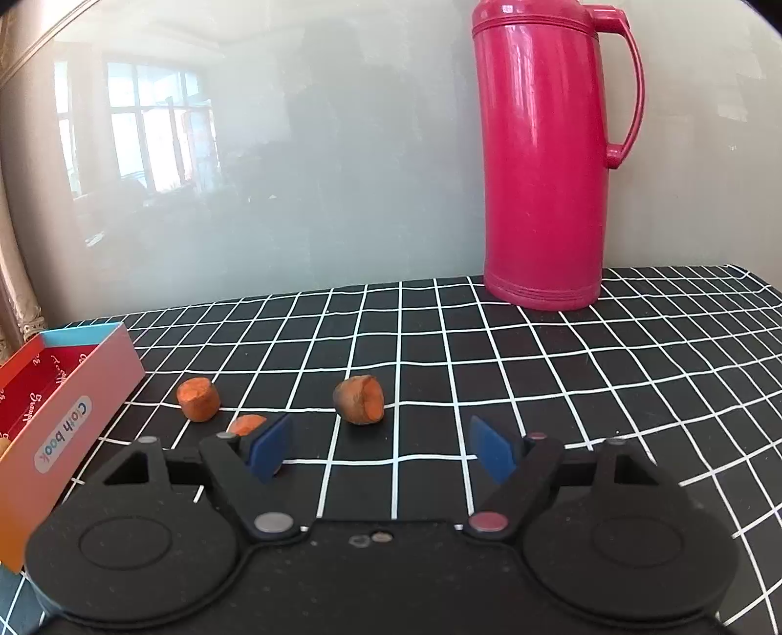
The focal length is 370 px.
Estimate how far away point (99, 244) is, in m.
0.437
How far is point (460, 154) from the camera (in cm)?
37.5
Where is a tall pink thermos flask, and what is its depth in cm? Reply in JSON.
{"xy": [550, 155], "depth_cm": 26.8}
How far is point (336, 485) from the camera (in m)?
0.187
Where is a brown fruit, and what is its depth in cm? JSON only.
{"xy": [359, 402], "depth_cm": 21.1}
